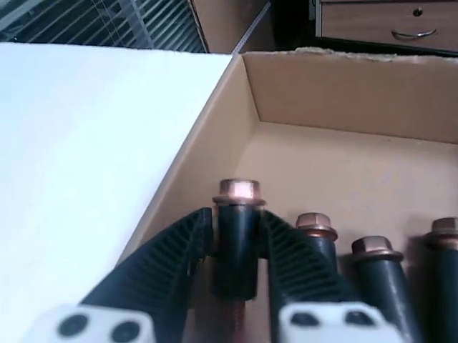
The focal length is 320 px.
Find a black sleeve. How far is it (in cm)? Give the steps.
Position in the image: (236, 258)
Opposite edges: (233, 300), (240, 205)
Span in pixels = √((240 − 233)² + (300 − 205)²) = 95 px
Physical span ≈ 3.5 cm
Distance = focal length × physical span ÷ span in pixels = 320 × 3.5 ÷ 95 = 11.8 cm
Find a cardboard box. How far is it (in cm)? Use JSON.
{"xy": [343, 93], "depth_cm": 18.2}
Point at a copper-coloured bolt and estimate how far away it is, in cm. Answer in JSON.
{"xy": [237, 190], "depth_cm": 12.7}
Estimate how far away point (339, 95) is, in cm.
18.4
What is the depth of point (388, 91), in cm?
17.2
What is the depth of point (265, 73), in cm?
19.1
